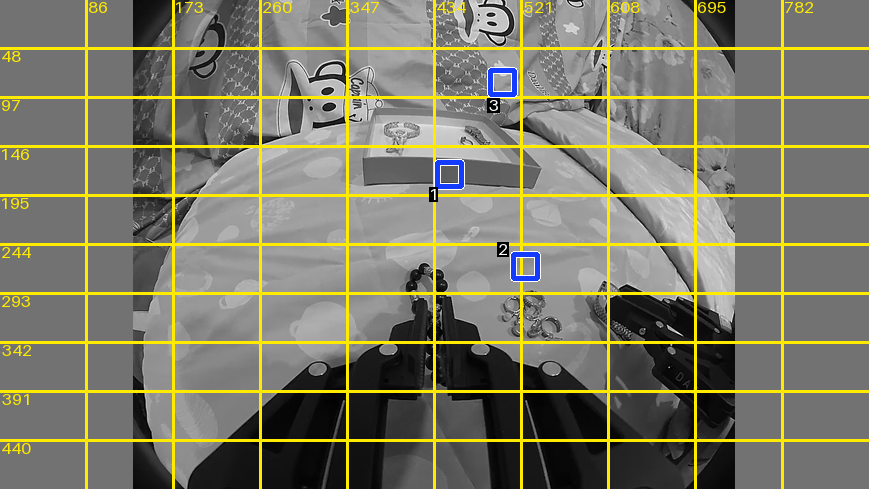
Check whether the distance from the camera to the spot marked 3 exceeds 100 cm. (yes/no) no
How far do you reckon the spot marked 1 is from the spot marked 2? 12.5 cm
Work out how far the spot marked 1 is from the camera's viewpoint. 23.9 cm
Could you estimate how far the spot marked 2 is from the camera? 18.1 cm
